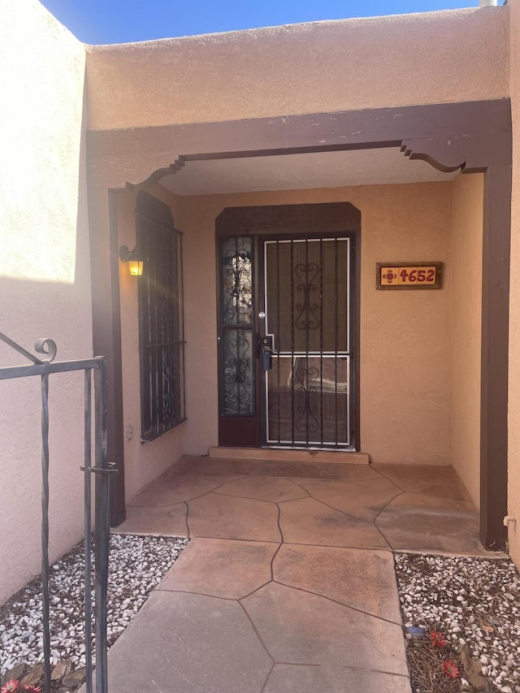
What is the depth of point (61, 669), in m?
1.854
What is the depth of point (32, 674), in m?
1.834
